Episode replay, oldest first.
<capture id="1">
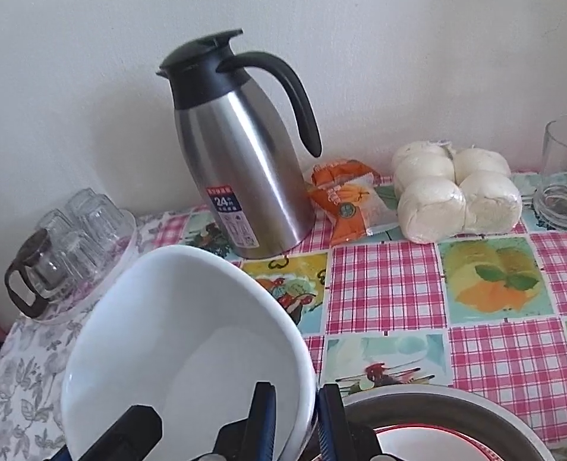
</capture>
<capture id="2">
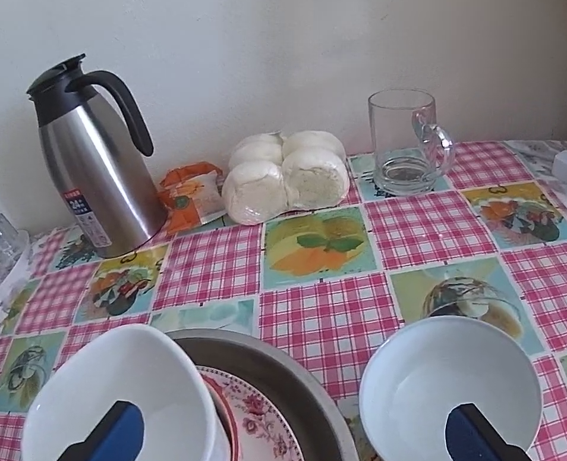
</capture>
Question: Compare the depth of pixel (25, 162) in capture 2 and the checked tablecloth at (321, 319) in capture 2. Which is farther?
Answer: pixel (25, 162) in capture 2

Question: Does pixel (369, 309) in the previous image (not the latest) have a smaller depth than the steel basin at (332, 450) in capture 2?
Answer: no

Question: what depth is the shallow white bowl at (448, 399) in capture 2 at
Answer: about 20.2 cm

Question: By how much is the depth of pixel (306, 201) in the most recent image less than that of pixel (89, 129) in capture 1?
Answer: 14.4 cm

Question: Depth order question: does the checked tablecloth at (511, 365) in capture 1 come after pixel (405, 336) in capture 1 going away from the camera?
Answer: no

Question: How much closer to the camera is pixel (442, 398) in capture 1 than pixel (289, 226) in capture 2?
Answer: 21.4 cm

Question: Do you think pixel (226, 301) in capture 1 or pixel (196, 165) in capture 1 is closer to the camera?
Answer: pixel (226, 301) in capture 1

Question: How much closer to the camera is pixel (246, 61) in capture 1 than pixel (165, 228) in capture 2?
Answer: 16.1 cm

